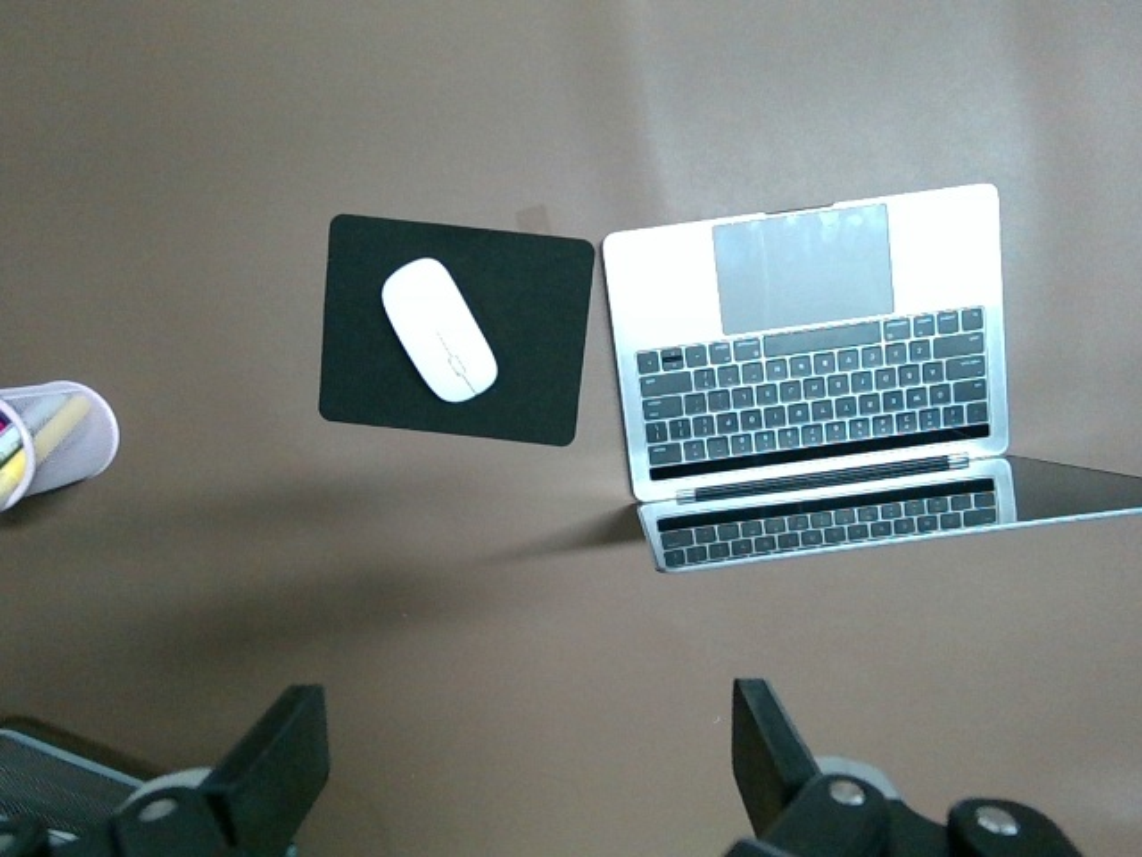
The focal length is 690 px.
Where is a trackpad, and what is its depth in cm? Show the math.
Location: (814, 266)
Endpoints: (718, 280), (890, 258)
Apparent size = sqrt((890 - 718)^2 + (280 - 258)^2) = 173 px
Physical size ≈ 13.3 cm
Distance from the camera = focal length * physical size / apparent size = 690 * 13.3 / 173 = 53.0 cm
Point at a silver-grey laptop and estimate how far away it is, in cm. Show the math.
Location: (810, 356)
Endpoints: (623, 403), (1001, 353)
Apparent size = sqrt((1001 - 623)^2 + (403 - 353)^2) = 381 px
Physical size ≈ 29.9 cm
Distance from the camera = focal length * physical size / apparent size = 690 * 29.9 / 381 = 54.1 cm
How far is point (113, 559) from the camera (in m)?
0.569
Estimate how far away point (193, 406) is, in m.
0.551
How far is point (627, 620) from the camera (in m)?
0.574
